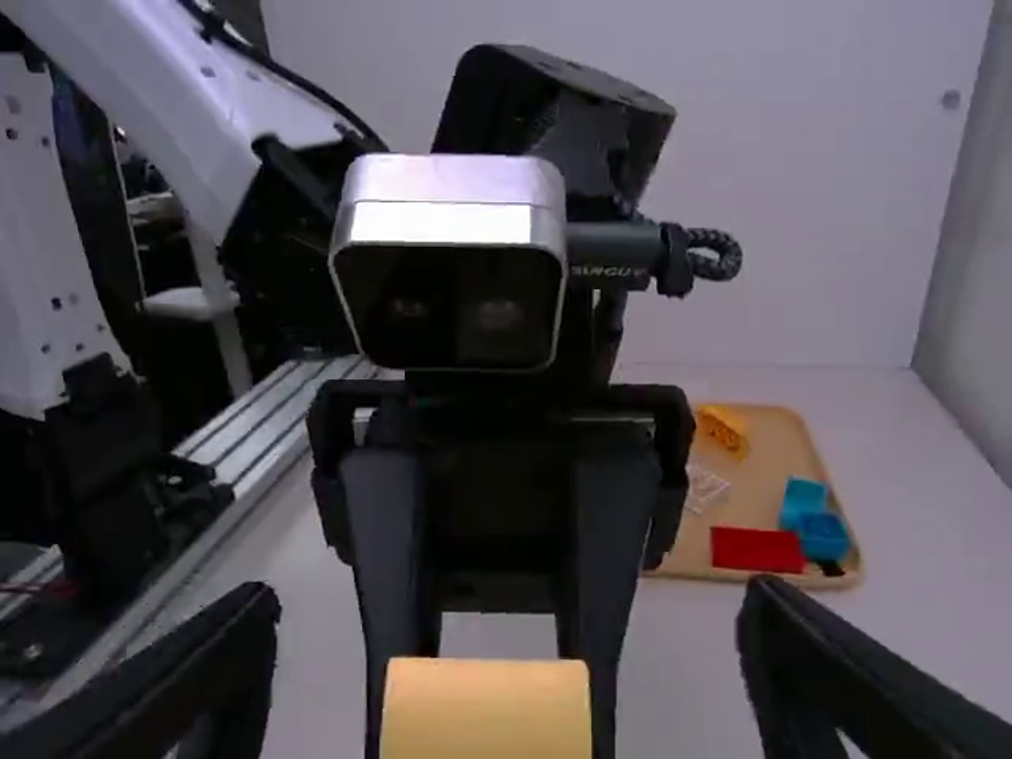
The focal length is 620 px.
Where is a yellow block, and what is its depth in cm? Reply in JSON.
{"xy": [487, 713], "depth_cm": 9.2}
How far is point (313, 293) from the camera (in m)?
0.24
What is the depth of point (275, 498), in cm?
59.6
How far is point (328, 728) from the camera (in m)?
0.38
